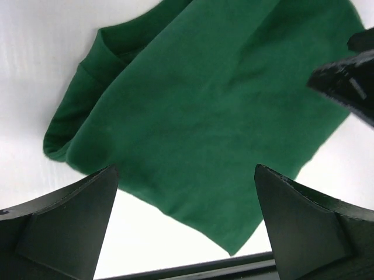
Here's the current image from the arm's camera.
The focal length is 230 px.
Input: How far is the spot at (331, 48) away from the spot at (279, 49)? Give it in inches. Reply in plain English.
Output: The distance separating the spot at (331, 48) and the spot at (279, 49) is roughly 2.2 in.
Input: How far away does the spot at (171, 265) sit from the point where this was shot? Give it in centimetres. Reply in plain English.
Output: The spot at (171, 265) is at a depth of 26.9 cm.
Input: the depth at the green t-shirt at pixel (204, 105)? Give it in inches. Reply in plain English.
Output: The depth of the green t-shirt at pixel (204, 105) is 7.7 in.
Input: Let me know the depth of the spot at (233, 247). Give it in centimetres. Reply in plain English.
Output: From the lens, the spot at (233, 247) is about 23.2 cm away.
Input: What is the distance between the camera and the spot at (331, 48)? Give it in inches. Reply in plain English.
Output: Relative to the camera, the spot at (331, 48) sits at a depth of 8.3 in.
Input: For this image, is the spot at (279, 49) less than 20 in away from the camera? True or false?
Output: True.
